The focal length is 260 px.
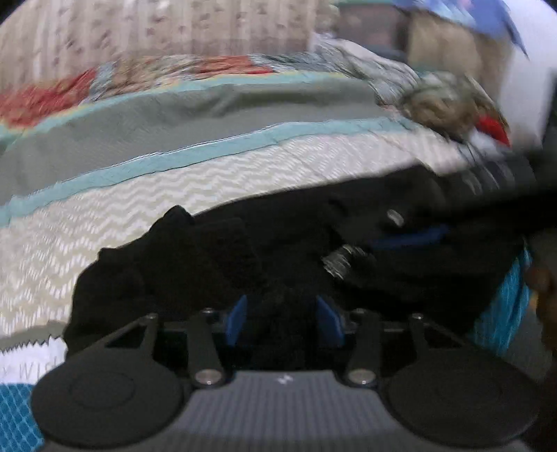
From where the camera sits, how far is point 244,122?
0.522m

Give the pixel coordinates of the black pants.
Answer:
(216, 257)

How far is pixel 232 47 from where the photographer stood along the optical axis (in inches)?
40.34

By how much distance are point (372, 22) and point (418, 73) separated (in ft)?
1.362

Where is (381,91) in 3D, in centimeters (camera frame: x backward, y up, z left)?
(-71.7, 48.0, -32.0)

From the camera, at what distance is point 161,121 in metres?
0.491

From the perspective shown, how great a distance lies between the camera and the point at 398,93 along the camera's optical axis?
71.0cm

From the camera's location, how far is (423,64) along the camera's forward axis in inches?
27.22

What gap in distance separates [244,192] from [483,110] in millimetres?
591

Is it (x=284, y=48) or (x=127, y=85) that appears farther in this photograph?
(x=284, y=48)

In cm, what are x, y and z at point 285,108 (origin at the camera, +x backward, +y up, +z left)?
(-59.2, 31.8, -0.1)

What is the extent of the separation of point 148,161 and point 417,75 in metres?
0.900

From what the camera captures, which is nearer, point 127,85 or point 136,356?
point 136,356

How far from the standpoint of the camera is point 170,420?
40mm

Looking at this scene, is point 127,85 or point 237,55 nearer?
point 127,85

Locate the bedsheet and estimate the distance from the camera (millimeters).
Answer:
(146, 195), 314 millimeters

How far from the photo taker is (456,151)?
462mm

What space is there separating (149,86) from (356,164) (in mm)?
683

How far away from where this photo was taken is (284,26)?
1.035m
